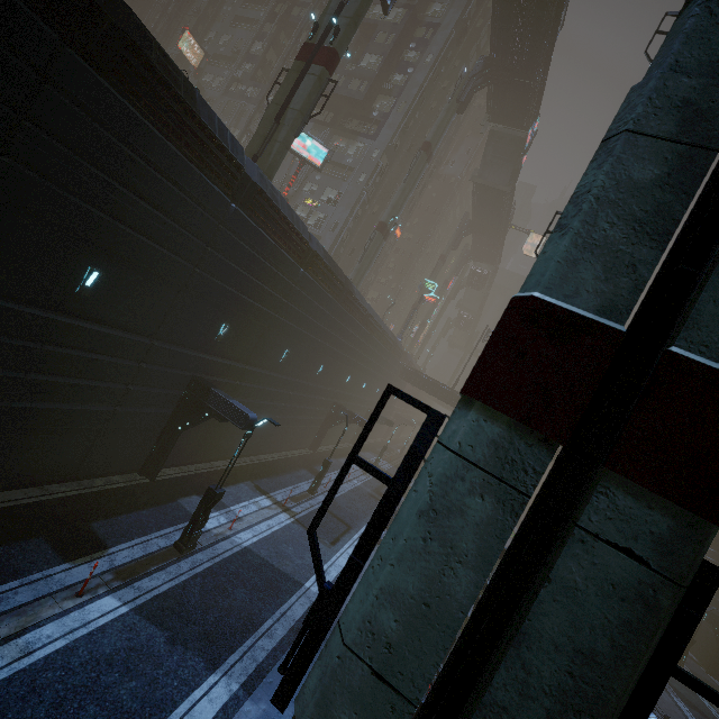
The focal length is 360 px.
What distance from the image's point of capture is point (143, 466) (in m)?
15.7

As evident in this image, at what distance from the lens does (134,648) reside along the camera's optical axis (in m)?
8.95

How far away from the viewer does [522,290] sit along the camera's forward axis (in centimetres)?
353

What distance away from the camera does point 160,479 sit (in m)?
16.3

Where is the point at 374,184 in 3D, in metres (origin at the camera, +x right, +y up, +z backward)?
(1.71, 19.67, -40.47)

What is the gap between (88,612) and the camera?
919 centimetres

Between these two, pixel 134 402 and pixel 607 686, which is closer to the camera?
pixel 607 686

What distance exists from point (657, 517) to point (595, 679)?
1.31 metres

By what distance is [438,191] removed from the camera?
62844mm

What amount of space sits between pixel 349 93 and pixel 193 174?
36.5 metres

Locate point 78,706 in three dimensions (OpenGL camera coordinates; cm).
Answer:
(-576, -709, -736)

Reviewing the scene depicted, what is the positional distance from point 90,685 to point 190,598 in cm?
348

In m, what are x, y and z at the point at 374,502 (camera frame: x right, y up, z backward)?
(1.20, -11.33, -28.44)

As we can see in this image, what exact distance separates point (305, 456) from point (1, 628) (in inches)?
891

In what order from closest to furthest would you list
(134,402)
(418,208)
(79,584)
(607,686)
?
(607,686) < (79,584) < (134,402) < (418,208)

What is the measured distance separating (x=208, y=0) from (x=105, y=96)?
6024 centimetres

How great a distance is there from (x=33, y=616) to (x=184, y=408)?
8218 mm

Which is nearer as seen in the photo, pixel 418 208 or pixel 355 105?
pixel 355 105

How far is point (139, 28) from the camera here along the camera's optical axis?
31.3 ft

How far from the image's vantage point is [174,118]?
35.6 ft

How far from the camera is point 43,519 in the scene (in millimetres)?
11094

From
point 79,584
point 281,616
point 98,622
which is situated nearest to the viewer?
point 98,622

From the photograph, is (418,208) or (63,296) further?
(418,208)
